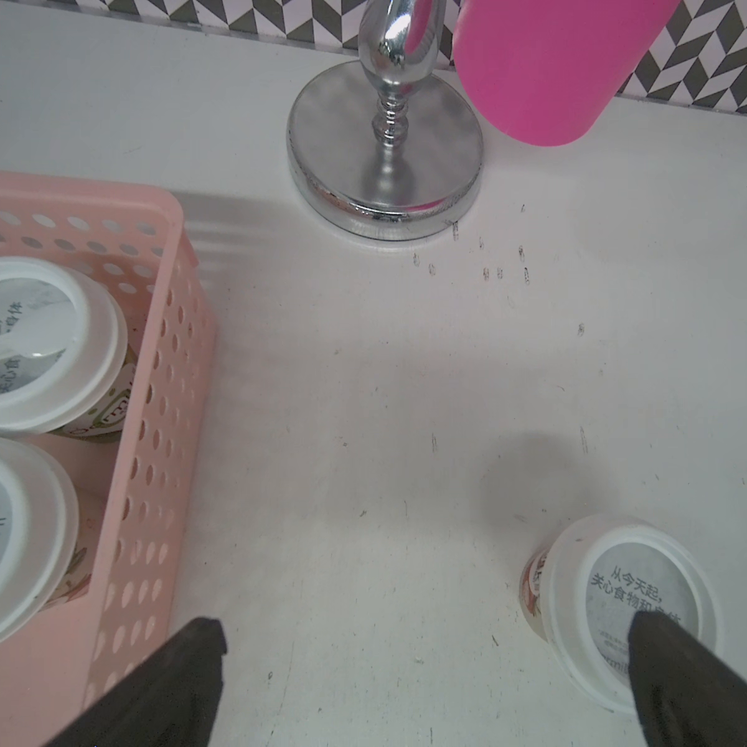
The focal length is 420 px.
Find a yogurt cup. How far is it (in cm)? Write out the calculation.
Pixel: (64, 395)
Endpoints: (14, 434), (24, 258)
Size in pixels = √((24 − 14)² + (434 − 258)²) = 176 px
True size ≈ 6.9 cm
Distance = focal length × true size ÷ size in pixels = 420 × 6.9 ÷ 176 = 16.5 cm
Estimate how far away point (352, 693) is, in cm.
21.1
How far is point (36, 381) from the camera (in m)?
0.163
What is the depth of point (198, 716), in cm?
8.4
